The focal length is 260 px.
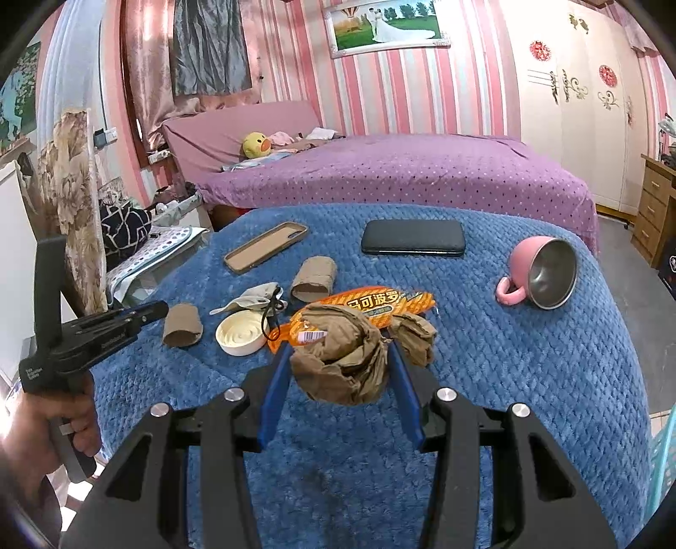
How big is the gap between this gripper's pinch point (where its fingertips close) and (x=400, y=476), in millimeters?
108

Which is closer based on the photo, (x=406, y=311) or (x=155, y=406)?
(x=155, y=406)

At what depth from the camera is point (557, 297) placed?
21.9cm

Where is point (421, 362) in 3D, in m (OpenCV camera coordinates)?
(0.068, 0.070, 0.198)

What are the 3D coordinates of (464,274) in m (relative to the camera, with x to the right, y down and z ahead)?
(0.158, -0.004, 0.301)

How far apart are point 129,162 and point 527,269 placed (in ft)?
6.256

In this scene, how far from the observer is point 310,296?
30.1cm

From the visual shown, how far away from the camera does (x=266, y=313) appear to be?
268mm

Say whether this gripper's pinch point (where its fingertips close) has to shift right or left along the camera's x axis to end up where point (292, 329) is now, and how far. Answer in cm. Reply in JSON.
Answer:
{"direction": "left", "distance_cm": 4.6}

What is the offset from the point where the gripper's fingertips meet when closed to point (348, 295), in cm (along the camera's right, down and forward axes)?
(0.9, -1.8, 14.1)

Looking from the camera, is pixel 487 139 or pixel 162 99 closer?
pixel 162 99

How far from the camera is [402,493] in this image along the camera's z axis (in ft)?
0.412

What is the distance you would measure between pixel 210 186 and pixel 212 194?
69mm

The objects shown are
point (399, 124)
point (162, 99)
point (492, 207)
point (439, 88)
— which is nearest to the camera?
point (492, 207)

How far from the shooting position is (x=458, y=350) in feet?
0.711

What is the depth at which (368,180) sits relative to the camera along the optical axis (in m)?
0.988

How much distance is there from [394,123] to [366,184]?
204.4cm

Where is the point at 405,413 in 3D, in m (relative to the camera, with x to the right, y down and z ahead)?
(0.023, 0.046, 0.078)

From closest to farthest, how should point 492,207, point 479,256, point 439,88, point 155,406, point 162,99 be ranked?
point 155,406 < point 479,256 < point 492,207 < point 162,99 < point 439,88

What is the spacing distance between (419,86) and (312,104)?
1293 millimetres

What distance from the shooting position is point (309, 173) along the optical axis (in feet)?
3.699

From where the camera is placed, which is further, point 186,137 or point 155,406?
point 186,137

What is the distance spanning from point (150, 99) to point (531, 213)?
217.1 cm

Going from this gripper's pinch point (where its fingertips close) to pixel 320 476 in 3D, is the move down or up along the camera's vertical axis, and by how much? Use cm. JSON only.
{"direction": "down", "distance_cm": 10.4}

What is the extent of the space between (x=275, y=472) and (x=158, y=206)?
159.0 cm

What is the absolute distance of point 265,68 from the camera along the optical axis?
196.0cm

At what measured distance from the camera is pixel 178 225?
128.0 centimetres
